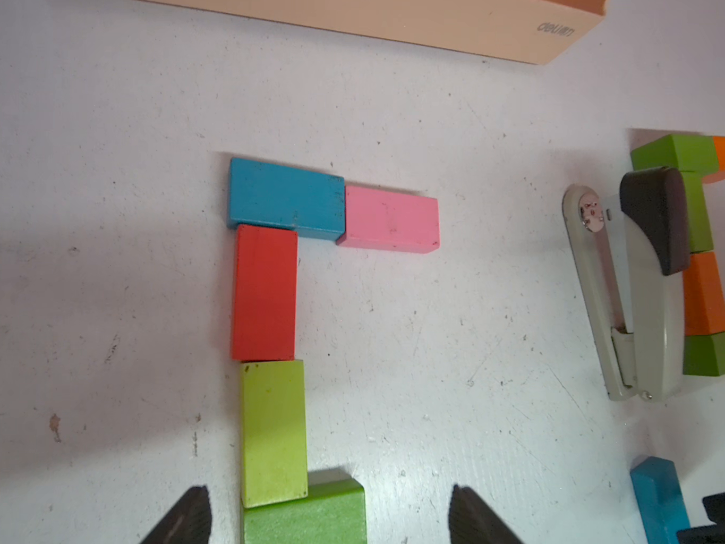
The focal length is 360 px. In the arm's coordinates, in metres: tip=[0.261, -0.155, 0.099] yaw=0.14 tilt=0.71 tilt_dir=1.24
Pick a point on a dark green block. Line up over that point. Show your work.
Dark green block: pixel (303, 533)
Going straight down, the gripper lands at: (268, 450)
Error right in the image ~ 0.017 m
Error up in the image ~ -0.036 m
Image right, in the arm's axes = (cos(yaw), sin(yaw)) = (cos(0.14), sin(0.14)) = (0.990, 0.140)
Image up, in the arm's axes = (-sin(yaw), cos(yaw)) = (-0.140, 0.990)
Move = error right * image right + error up * image up = 0.017 * (0.990, 0.140) + (-0.036) * (-0.140, 0.990) = (0.022, -0.033) m
Target = tip + move = (0.261, -0.155) + (0.022, -0.033) = (0.283, -0.188) m
Distance to move = sqrt(0.022**2 + (-0.033)**2) = 0.040 m
Lined up already (within 0.02 m)? 0.040 >= 0.02, so no
